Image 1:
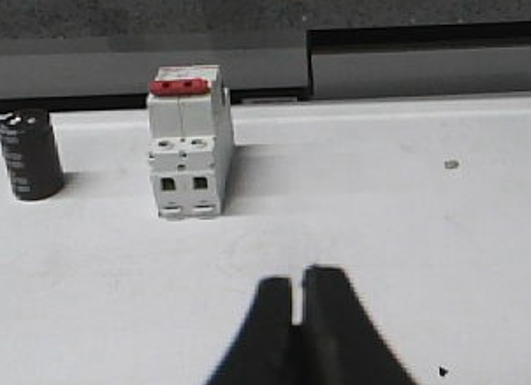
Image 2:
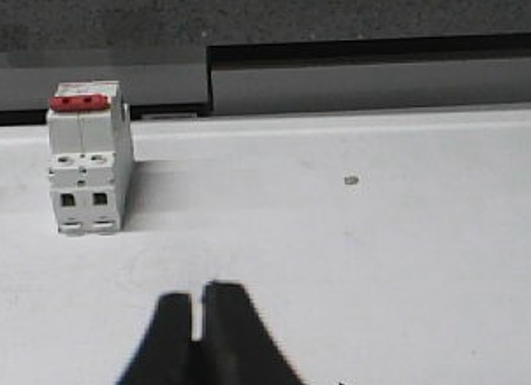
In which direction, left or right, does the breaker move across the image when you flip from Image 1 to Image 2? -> left
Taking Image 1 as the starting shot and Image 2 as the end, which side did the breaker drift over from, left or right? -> right
